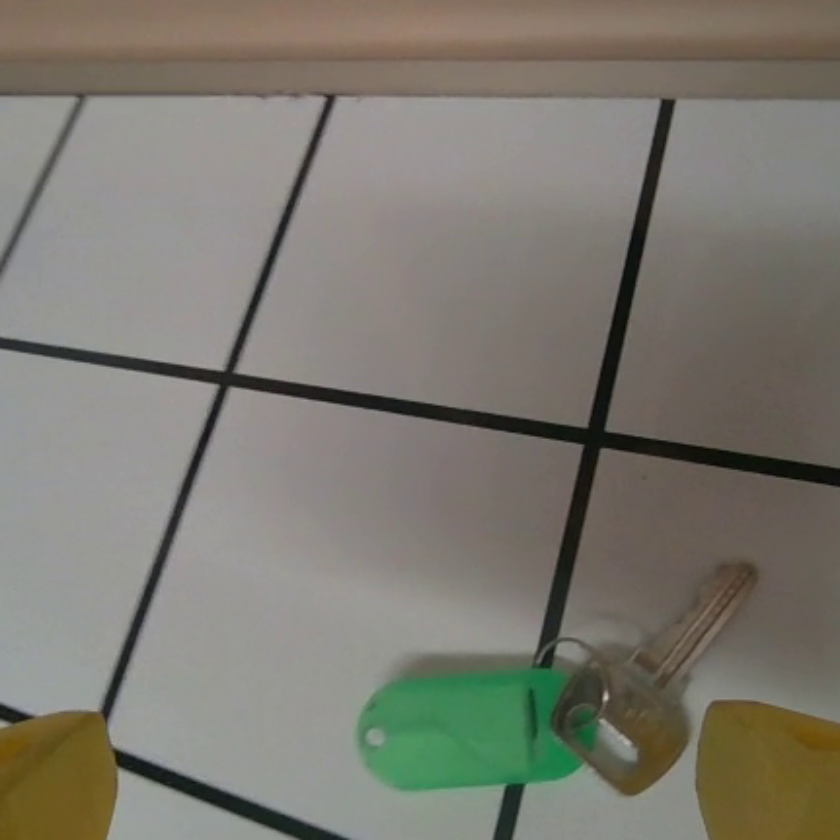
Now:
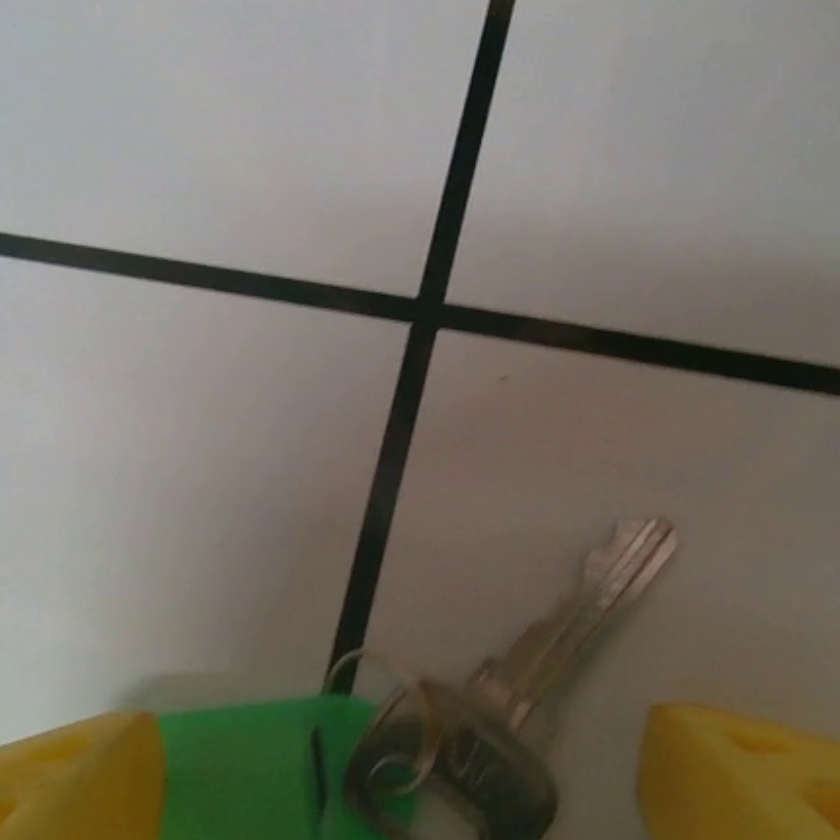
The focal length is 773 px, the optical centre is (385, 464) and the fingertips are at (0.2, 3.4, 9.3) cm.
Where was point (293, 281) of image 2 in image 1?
[496, 416]
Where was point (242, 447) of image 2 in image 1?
[472, 518]
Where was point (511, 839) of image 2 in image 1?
[658, 759]
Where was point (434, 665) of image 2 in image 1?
[606, 650]
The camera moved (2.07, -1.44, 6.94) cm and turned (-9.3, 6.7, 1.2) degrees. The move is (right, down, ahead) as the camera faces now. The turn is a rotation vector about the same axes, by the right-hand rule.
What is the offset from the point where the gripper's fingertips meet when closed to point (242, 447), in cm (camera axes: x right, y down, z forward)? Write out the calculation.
In image 1: (472, 518)
Lens distortion: small
Corrected for the turn = (472, 518) rotated by (9.3, -6.7, -1.2) degrees = (381, 391)
Shift in x = 381 − 242 = 139 px
Pixels from centre = 381 − 385 = -4 px
Depth = (focal length × move right − pixels from centre × move ahead) ÷ shift = (773 × 2.07 − (-4) × 6.94) ÷ 139 = (1600.11 − (-27.76)) ÷ 139 = 1627.87 ÷ 139 = 11.7 cm
Right of the camera = (x − centre x) × depth ÷ focal length = (242 − 385) × 11.7 ÷ 773 = -2.2 cm
Down from the camera = (y − centre y) × depth ÷ focal length = (447 − 464) × 11.7 ÷ 773 = -0.3 cm
From the fingertips = (right, down, depth) − fingertips = (-2.2, -0.3, 11.7) − (0.2, 3.4, 9.3) = (-2.4, -3.7, 2.4) cm
Between the fingers? no
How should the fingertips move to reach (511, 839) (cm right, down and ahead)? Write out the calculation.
In image 1: (658, 759)
Lens distortion: small
Corrected for the turn = (658, 759) rotated by (9.3, -6.7, -1.2) degrees = (554, 611)
Shift in y = 611 − 839 = -228 px
Pixels from centre = 611 − 464 = 147 px
Depth = (focal length × move down − pixels from centre × move ahead) ÷ shift = (773 × (-1.44) − 147 × 6.94) ÷ (-228) = (-1113.12 − 1020.18) ÷ (-228) = -2133.3 ÷ (-228) = 9.4 cm
Right of the camera = (x − centre x) × depth ÷ focal length = (511 − 385) × 9.4 ÷ 773 = 1.5 cm
Down from the camera = (y − centre y) × depth ÷ focal length = (839 − 464) × 9.4 ÷ 773 = 4.6 cm
From the fingertips = (right, down, depth) − fingertips = (1.5, 4.6, 9.4) − (0.2, 3.4, 9.3) = (1.3, 1.2, 0.1) cm
Between the fingers? maybe
